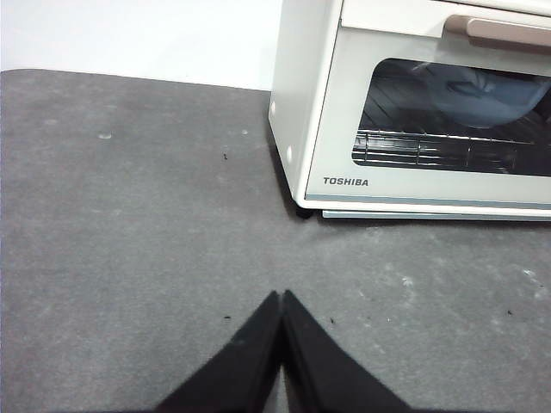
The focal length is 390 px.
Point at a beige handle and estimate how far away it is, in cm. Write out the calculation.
Pixel: (494, 33)
Opposite edges: (496, 46), (500, 21)
Apparent size = sqrt((500 - 496)^2 + (46 - 21)^2) = 25 px
Real size ≈ 1.7 cm
Distance from the camera = focal length * real size / apparent size = 390 * 1.7 / 25 = 26.5 cm
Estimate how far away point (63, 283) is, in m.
0.27
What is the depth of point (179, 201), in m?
0.38
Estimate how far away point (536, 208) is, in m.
0.39
